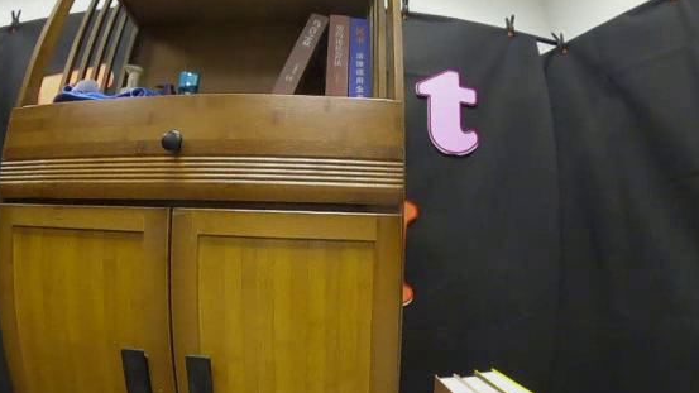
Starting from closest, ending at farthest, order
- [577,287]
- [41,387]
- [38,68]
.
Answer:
[41,387] < [38,68] < [577,287]

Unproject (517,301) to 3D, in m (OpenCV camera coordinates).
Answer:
(0.503, 0.347, 1.095)

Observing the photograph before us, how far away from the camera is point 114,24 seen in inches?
29.50

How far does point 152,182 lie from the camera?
448mm

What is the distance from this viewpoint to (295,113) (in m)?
0.495

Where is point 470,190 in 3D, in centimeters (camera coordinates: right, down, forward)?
(35.7, -2.5, 115.6)

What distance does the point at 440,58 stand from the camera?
1255 millimetres

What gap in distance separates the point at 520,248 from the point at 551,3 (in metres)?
2.125

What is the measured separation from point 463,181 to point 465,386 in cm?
69.6

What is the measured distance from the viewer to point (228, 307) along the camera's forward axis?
0.452m

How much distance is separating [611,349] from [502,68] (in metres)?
1.083

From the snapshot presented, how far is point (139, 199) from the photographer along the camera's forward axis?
0.442 m

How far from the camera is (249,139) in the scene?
47.8cm

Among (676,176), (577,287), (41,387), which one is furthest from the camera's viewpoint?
(577,287)

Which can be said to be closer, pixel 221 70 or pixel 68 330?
pixel 68 330

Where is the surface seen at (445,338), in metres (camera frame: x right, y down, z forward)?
(0.275, 0.453, 1.062)

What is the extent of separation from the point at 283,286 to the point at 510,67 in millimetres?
1242

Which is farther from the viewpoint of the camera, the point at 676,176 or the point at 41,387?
the point at 676,176

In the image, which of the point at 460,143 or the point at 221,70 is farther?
the point at 460,143

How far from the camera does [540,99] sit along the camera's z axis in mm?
1279

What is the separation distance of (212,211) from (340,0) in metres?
0.668

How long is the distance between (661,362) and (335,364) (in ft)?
2.792

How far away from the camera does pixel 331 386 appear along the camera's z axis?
0.455 m
